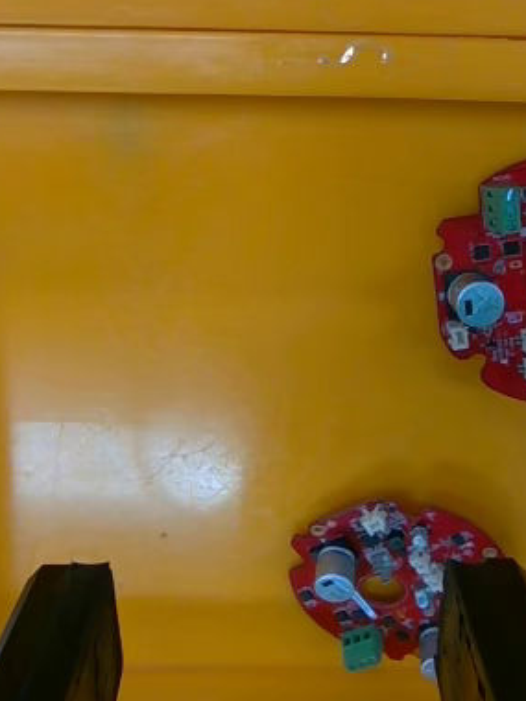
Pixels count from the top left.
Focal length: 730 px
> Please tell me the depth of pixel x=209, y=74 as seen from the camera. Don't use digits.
Seventeen centimetres
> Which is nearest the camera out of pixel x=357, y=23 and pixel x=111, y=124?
Pixel x=357, y=23
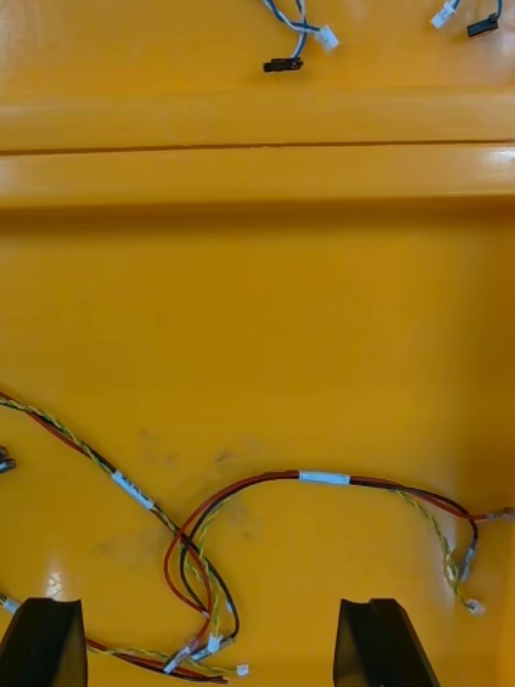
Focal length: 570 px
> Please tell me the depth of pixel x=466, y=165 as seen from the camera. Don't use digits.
Seventeen centimetres
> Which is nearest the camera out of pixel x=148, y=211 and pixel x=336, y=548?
Pixel x=148, y=211
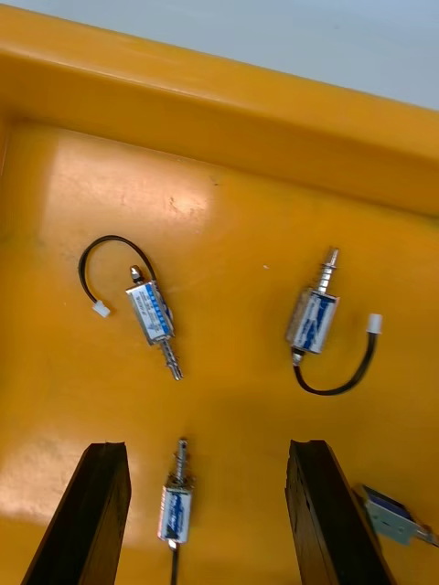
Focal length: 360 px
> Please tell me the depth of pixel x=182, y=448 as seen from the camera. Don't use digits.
Nineteen centimetres
